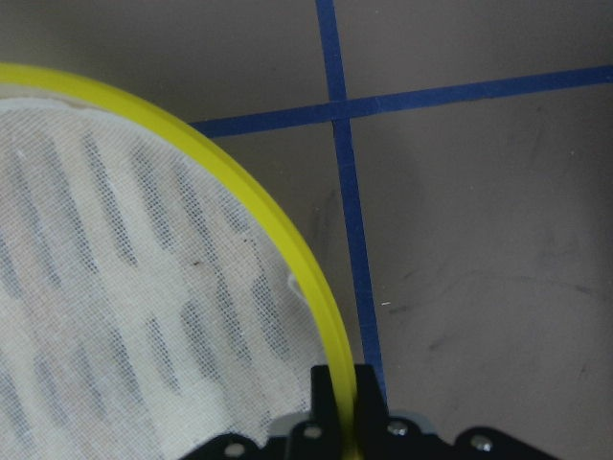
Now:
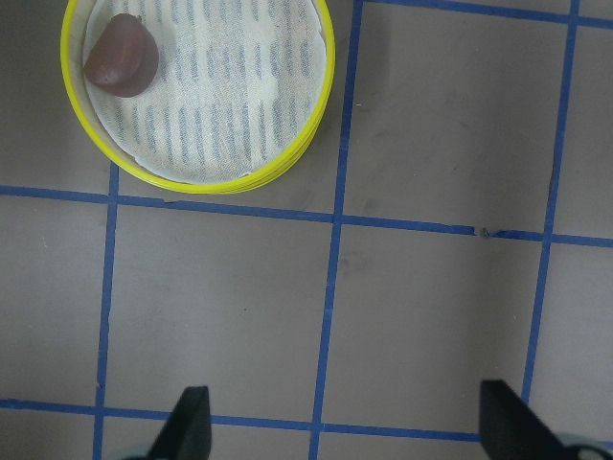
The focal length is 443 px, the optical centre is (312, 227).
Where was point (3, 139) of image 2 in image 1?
out of view
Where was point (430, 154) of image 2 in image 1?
[535, 356]
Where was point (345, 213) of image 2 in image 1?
out of view
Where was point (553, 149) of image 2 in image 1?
out of view
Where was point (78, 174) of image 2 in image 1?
out of view
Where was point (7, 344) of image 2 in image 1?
out of view
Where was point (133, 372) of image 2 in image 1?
out of view
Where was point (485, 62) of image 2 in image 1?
[593, 170]
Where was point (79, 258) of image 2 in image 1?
out of view
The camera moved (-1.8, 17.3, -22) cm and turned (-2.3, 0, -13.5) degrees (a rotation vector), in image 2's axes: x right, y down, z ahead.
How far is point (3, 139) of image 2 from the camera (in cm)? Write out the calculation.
Same point in image 1: out of view, so can't triangulate
Estimated depth: about 46.5 cm
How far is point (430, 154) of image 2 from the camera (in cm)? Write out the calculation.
Same point in image 1: (535, 356)
Lens distortion: small
Corrected for the turn = (535, 356) rotated by (2.3, 0, 13.5) degrees = (498, 385)
Disparity in y = 385 - 154 = 231 px
Pixels from centre = 385 - 227 = 158 px
Depth = (focal length * move down - pixels from centre * move ahead) / disparity = (443 * 17.3 - 158 * (-22)) / 231 = (7663.9 - (-3476)) / 231 = 11139.9 / 231 = 48.2 cm
